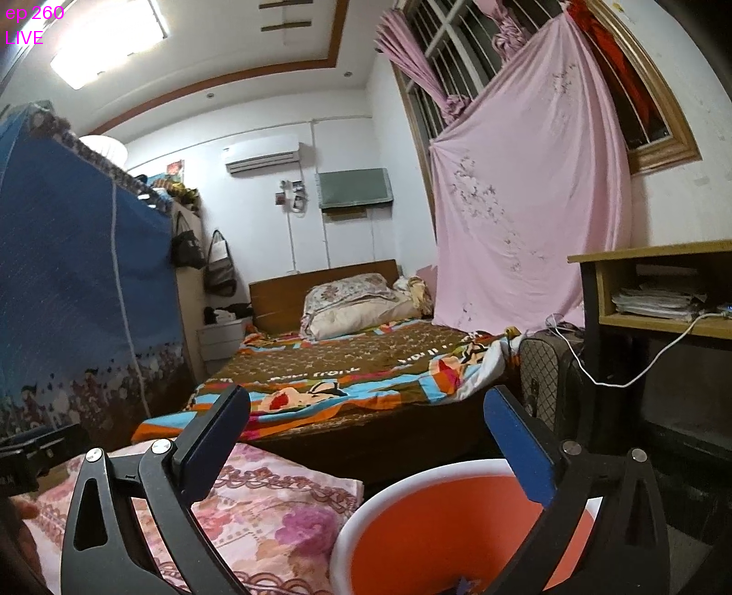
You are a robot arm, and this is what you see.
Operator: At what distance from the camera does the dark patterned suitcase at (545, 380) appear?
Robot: Maybe 0.619 metres.
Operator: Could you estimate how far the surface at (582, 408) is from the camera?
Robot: Around 0.493 metres.
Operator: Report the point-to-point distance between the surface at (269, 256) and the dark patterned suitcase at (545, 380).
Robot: Just about 2.512 metres.
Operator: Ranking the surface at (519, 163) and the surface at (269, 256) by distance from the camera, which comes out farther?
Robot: The more distant is the surface at (269, 256).
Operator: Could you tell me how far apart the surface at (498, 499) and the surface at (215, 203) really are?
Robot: 3.072 metres or so.
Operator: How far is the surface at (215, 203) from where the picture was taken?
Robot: 2.478 metres from the camera.
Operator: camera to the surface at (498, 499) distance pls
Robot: It's roughly 0.264 metres from the lens.
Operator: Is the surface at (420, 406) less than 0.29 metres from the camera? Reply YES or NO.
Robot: NO.
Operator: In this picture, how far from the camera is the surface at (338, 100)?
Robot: The surface at (338, 100) sits about 2.654 metres away.
